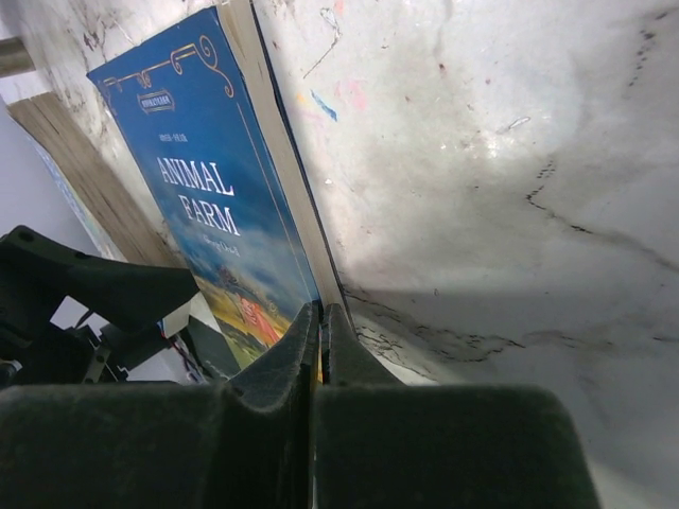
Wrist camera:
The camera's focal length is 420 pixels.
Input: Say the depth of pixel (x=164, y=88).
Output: approx. 15.0 cm
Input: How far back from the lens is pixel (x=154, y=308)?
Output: approx. 28.0 cm
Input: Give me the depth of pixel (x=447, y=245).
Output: approx. 10.2 cm
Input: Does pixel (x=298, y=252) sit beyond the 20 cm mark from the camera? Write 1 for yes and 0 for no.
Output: 0
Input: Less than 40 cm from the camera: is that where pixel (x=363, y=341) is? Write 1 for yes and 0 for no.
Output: 1
